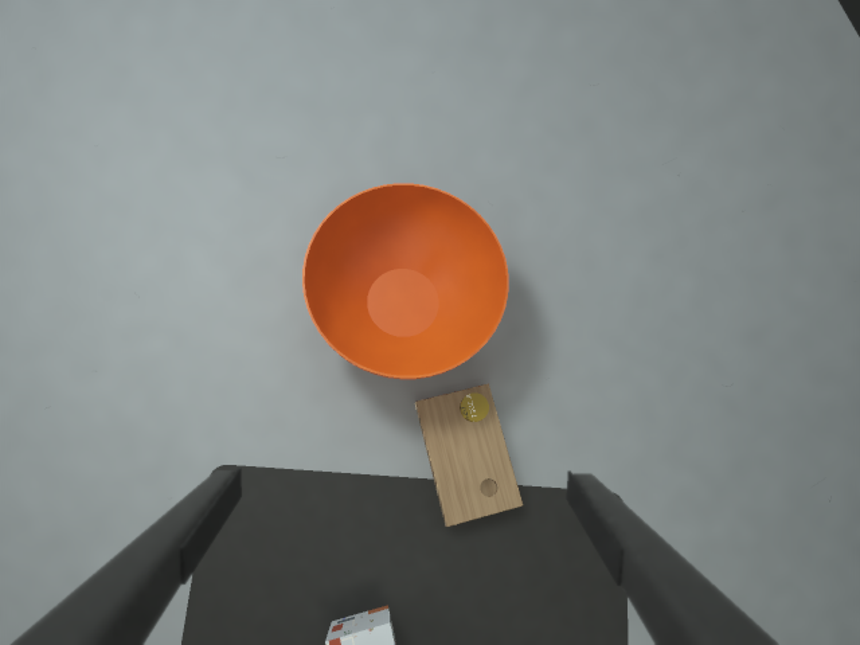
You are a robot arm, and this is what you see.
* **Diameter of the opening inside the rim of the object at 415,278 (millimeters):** 167
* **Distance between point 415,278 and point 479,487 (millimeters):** 199
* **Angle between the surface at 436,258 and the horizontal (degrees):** 40
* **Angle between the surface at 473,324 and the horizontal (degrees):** 52
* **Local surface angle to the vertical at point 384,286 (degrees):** 90
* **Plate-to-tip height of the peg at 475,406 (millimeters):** 7
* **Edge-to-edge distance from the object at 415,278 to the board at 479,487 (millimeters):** 32
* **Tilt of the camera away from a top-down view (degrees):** 16
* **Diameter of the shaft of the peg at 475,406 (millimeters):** 25
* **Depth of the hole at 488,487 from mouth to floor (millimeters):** 5
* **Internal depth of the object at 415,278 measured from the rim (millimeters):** 71
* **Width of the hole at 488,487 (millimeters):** 15
